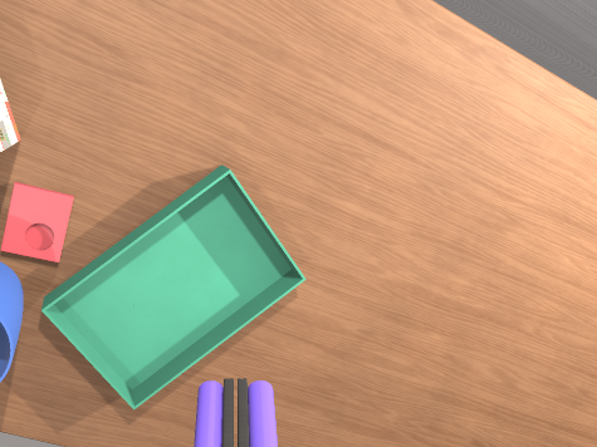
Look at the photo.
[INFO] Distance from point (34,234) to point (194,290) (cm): 16
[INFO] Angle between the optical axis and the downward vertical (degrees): 23
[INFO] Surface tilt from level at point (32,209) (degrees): 0
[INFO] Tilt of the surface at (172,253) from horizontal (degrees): 0
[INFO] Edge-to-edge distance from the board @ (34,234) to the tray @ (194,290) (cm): 2
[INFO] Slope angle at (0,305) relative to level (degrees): 90
